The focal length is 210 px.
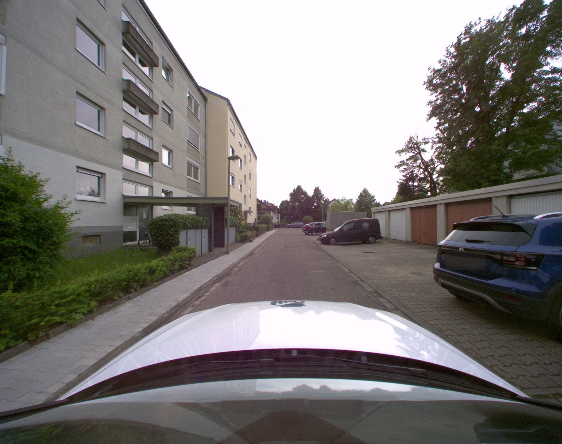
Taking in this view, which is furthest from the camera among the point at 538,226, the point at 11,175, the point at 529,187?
the point at 529,187

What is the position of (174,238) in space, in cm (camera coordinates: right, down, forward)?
(-365, 57, 692)

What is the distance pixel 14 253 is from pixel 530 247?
24.0 feet

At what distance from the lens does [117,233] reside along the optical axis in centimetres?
970

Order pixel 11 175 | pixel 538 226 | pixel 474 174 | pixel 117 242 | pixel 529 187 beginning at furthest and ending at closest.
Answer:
pixel 474 174 → pixel 117 242 → pixel 529 187 → pixel 11 175 → pixel 538 226

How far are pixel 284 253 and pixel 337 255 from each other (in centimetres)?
249

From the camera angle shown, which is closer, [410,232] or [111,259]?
[111,259]

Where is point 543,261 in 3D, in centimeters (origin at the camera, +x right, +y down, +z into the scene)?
(317, 49, 257)

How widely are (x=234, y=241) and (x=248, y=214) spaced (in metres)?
16.5

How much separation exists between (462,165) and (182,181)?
946 inches

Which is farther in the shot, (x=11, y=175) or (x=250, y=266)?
(x=250, y=266)

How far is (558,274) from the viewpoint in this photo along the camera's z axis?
2498 millimetres

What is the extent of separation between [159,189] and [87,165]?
4.62 meters

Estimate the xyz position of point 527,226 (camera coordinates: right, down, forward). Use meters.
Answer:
(3.17, 0.07, 2.75)

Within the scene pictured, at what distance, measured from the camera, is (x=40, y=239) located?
352cm

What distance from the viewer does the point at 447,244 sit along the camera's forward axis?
371cm

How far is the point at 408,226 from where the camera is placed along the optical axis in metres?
13.9

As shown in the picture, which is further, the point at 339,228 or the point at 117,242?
the point at 339,228

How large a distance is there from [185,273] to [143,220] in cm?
852

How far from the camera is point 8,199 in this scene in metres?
3.06

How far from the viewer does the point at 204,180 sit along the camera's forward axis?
1980 centimetres

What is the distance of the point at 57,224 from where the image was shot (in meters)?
3.69

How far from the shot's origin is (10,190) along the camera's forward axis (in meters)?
3.00
